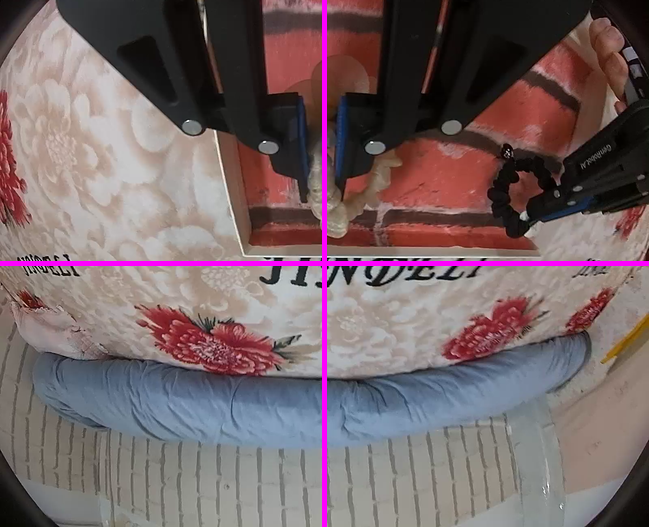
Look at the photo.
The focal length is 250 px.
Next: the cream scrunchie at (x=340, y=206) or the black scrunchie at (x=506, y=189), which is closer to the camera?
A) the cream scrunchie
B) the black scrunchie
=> A
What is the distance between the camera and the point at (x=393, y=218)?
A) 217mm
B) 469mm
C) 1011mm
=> A
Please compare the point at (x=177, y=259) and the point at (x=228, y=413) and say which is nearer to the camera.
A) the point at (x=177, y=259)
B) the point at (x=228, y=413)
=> A
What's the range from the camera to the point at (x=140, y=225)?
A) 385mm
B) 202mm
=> B
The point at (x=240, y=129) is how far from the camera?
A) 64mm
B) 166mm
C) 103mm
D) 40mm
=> A
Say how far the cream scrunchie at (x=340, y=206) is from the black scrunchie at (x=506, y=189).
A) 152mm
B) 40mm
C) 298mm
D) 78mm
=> A
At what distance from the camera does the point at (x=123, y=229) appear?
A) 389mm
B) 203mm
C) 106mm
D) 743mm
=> B
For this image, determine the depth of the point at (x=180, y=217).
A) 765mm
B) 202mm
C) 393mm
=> B
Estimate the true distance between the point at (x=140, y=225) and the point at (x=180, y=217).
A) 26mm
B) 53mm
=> B
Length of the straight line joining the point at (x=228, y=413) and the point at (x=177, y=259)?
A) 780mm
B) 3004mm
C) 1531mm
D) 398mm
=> D
